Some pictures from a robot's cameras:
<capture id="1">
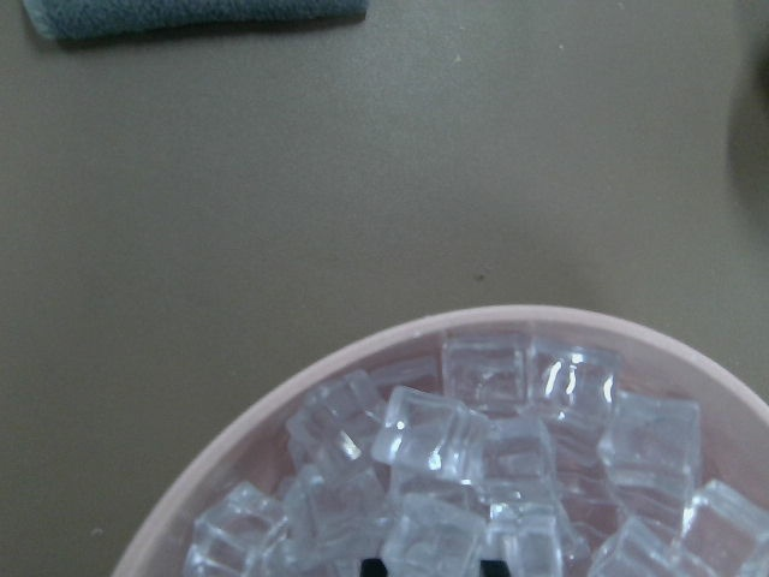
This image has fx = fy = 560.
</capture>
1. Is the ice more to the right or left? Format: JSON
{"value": "right"}
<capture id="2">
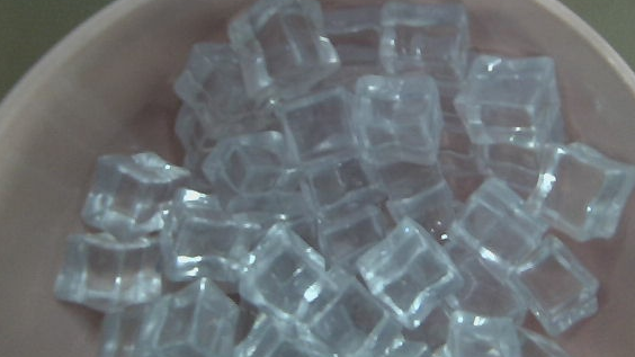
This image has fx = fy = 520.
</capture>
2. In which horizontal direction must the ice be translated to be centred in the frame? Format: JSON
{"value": "right"}
